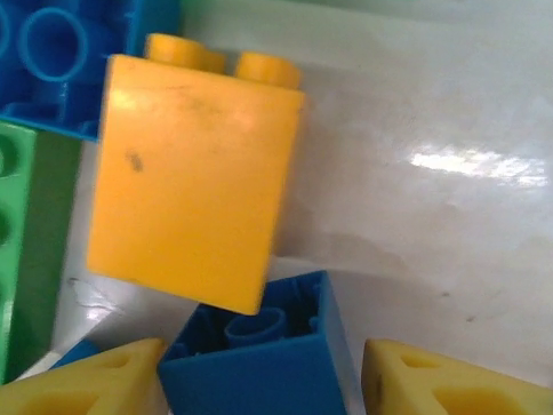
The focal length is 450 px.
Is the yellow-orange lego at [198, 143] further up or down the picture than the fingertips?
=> up
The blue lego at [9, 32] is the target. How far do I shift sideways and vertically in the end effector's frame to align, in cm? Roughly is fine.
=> left: 5 cm, up: 6 cm
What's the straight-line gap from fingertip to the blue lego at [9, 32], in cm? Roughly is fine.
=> roughly 8 cm
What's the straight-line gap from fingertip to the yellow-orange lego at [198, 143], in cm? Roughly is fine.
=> roughly 5 cm
